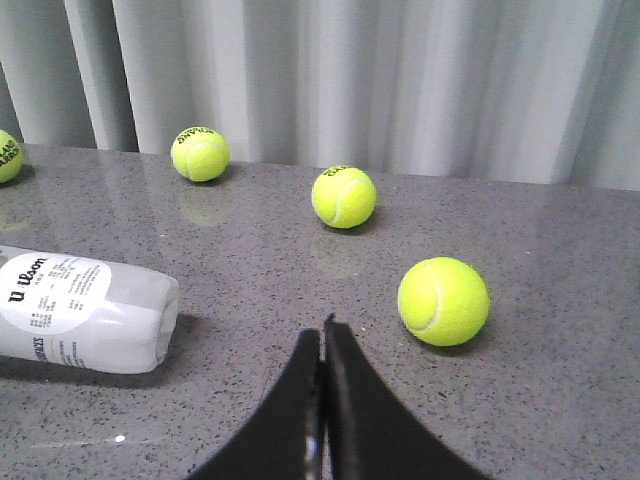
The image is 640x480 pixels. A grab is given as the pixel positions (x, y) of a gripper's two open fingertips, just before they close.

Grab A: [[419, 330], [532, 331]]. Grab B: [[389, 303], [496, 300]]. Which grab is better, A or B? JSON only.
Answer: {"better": "B", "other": "slips"}

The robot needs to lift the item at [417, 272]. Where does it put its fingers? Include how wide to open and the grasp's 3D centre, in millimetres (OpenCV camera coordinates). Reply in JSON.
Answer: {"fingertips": [[386, 298], [501, 307]], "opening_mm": 86, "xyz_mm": [96, 57, 377]}

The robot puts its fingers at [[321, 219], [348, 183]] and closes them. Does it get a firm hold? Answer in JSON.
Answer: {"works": true}

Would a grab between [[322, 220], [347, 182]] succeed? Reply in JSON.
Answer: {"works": true}

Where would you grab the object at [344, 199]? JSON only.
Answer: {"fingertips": [[305, 195], [376, 209]]}

